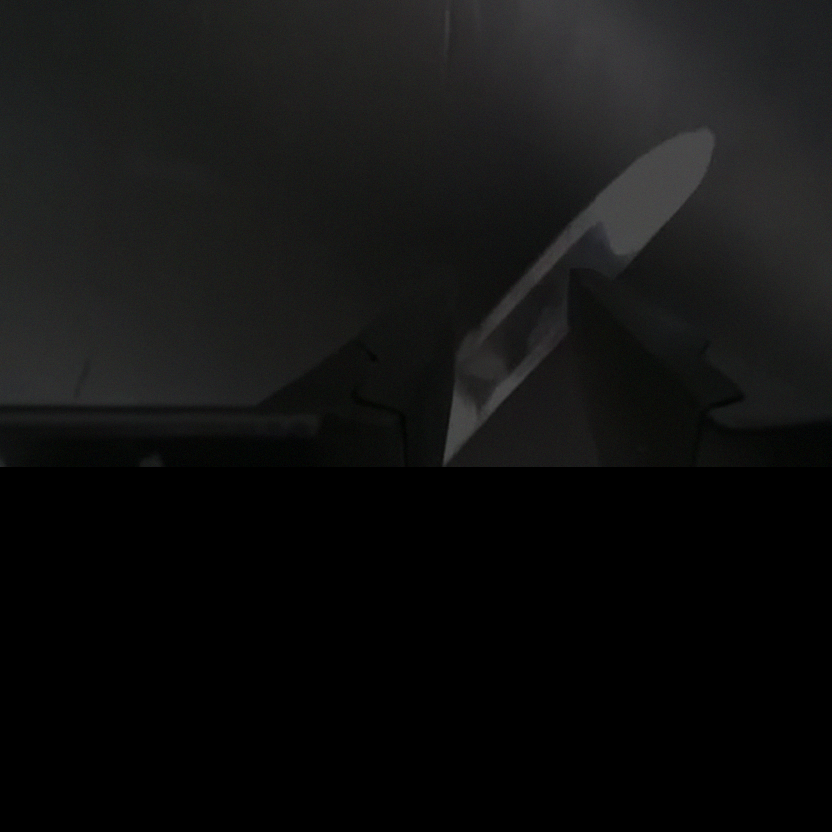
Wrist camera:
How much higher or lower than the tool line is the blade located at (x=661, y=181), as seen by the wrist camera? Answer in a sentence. Go 0.5 centimetres up.
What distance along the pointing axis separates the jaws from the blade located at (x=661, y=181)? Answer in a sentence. That'd be 4.7 centimetres.
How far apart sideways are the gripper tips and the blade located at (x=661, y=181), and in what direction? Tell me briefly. Roughly 4.2 centimetres to the right.
